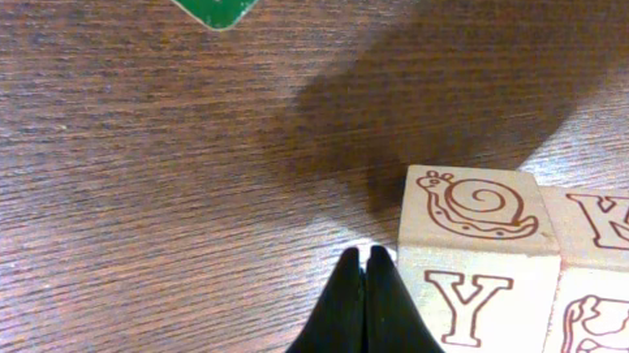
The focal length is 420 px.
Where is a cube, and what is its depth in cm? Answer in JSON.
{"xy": [477, 241], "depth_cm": 8.2}
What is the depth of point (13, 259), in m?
0.083
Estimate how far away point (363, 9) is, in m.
0.092
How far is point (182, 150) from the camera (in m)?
0.088
